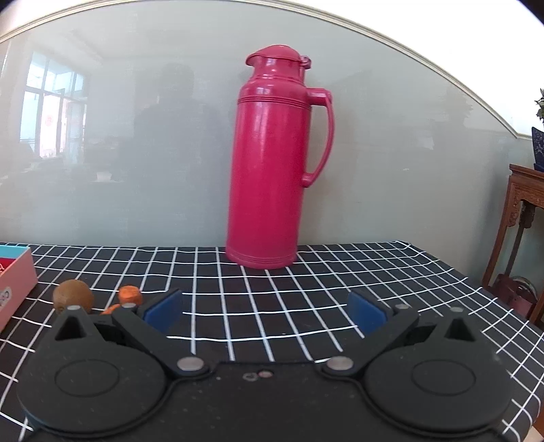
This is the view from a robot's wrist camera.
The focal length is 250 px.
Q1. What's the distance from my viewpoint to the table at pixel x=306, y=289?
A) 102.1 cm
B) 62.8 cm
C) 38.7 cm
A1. C

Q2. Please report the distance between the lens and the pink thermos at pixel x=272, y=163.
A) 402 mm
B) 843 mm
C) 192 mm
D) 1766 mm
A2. A

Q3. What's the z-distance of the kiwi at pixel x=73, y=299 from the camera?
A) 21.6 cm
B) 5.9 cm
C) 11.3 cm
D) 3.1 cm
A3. A

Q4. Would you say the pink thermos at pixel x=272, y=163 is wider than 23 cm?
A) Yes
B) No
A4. B

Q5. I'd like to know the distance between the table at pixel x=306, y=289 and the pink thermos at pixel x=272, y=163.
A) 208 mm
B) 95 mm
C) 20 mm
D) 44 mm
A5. A

